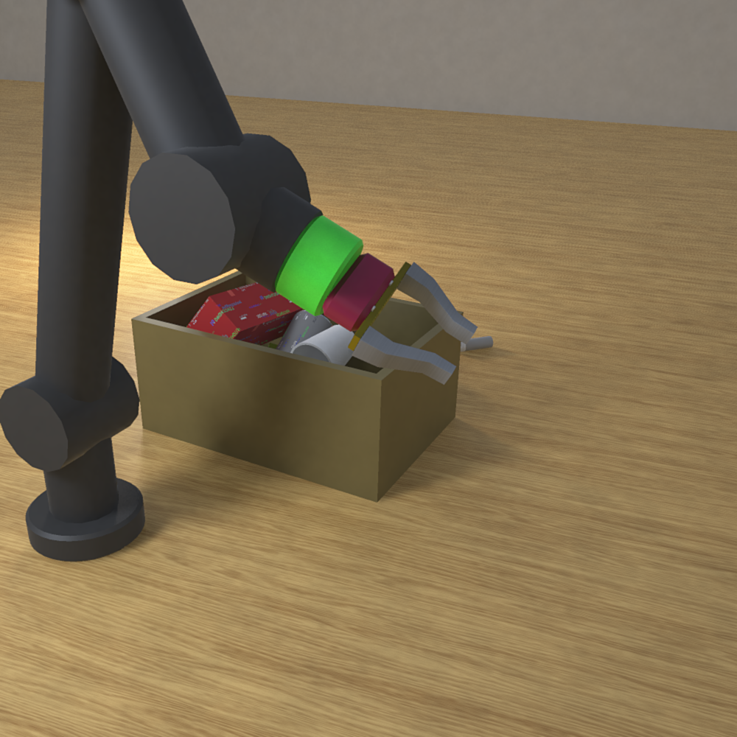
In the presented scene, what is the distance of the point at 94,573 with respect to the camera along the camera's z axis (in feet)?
2.903

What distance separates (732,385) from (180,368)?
897mm

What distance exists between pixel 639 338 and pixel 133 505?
1003mm

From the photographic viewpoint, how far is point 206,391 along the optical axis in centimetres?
108.7

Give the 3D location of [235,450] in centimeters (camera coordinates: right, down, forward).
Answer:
(-18.0, 11.1, 110.3)

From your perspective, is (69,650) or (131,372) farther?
(131,372)

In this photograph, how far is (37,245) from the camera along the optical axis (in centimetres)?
198.2

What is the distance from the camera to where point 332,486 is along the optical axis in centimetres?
104.4

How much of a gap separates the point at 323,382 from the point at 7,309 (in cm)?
89.4

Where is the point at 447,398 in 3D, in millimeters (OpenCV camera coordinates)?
(115, 43, 1178)

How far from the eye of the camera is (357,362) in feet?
4.135

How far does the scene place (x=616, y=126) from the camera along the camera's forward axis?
4039mm

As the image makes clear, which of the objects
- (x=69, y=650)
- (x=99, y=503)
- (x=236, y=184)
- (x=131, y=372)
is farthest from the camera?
(x=131, y=372)

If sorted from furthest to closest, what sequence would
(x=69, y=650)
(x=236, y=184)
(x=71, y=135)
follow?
(x=69, y=650)
(x=71, y=135)
(x=236, y=184)

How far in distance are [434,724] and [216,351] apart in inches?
21.25

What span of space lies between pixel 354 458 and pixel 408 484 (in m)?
0.094

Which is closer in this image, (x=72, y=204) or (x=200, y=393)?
(x=72, y=204)

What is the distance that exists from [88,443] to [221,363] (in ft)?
0.783

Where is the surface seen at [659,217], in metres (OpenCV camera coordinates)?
(0.849, -0.440, 2.378)

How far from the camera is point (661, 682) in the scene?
30.01 inches

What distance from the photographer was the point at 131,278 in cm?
177.5

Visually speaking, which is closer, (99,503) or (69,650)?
(69,650)

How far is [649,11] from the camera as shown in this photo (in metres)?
3.918
